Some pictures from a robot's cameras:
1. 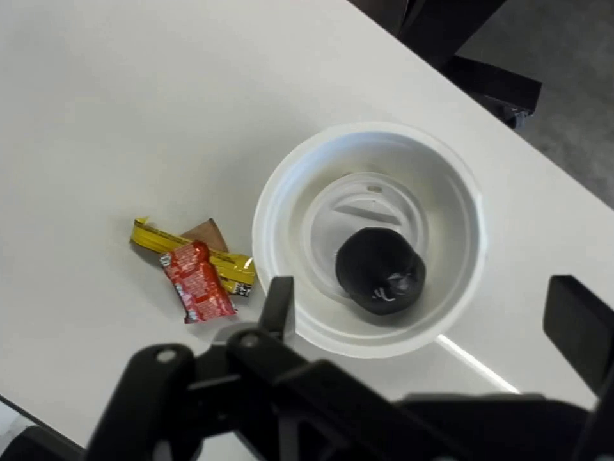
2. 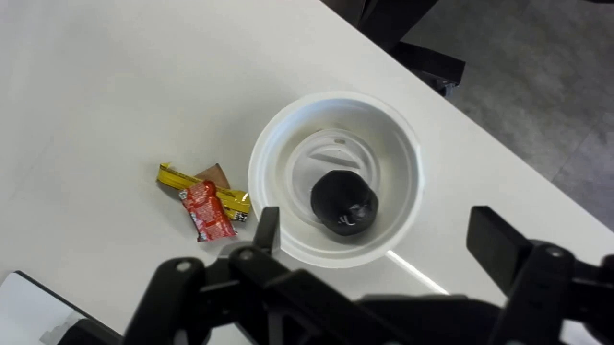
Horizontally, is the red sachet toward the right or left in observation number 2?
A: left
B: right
A
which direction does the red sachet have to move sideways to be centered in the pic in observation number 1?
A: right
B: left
A
